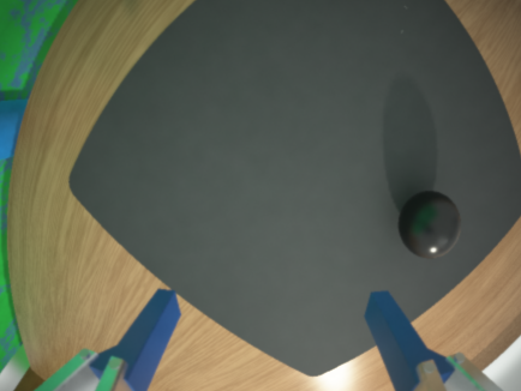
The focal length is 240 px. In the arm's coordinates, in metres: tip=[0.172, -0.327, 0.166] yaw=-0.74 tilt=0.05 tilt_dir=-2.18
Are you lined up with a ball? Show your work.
Ball: pixel (429, 224)
Spot straight below the gripper: (272, 225)
Offset right in the image ≈ 0.114 m
Offset up in the image ≈ 0.022 m
Image right, in the arm's axes = (cos(yaw), sin(yaw)) = (cos(-0.74), sin(-0.74)) = (0.738, -0.674)
Image up, in the arm's axes = (-sin(yaw), cos(yaw)) = (0.674, 0.738)
Move = offset right × image right + offset up × image up = 0.114 × (0.738, -0.674) + 0.022 × (0.674, 0.738) = (0.099, -0.061) m
New position = tip + move = (0.172, -0.327) + (0.099, -0.061) = (0.271, -0.388) m
Distance to move = √(0.099² + (-0.061)²) = 0.116 m
Lined up (within 0.02 m)? 0.116 ≥ 0.02, so no
